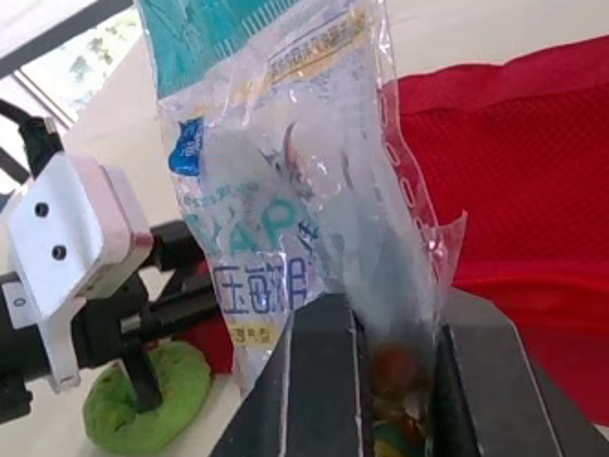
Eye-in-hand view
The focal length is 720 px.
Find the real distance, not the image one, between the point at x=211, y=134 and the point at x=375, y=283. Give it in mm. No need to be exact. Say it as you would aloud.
forty-four millimetres
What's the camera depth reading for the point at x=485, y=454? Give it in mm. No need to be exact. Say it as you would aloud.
sixty-two millimetres
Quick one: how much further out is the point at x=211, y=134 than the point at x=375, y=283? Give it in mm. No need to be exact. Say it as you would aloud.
thirty-one millimetres
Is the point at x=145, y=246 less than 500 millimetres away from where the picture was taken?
yes
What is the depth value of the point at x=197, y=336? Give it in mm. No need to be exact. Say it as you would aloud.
three hundred thirty-five millimetres
